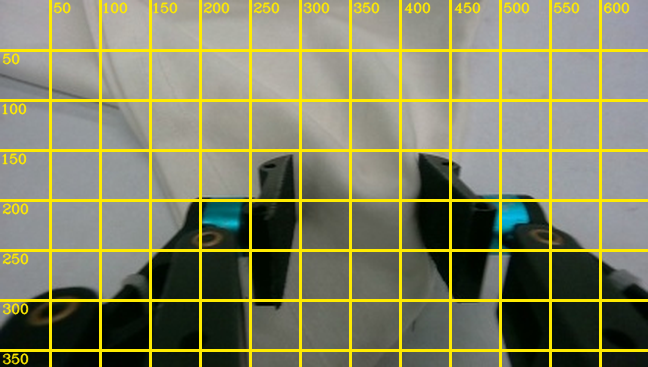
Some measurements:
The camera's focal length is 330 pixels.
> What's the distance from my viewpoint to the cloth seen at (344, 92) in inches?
5.4 inches
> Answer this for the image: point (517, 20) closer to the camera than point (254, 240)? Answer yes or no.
No
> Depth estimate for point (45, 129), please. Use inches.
5.6 inches
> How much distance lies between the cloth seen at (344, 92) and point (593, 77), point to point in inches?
4.0 inches
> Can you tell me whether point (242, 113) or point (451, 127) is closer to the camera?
Point (451, 127)
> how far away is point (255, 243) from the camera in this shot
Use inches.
2.9 inches
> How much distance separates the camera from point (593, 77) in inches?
5.2 inches
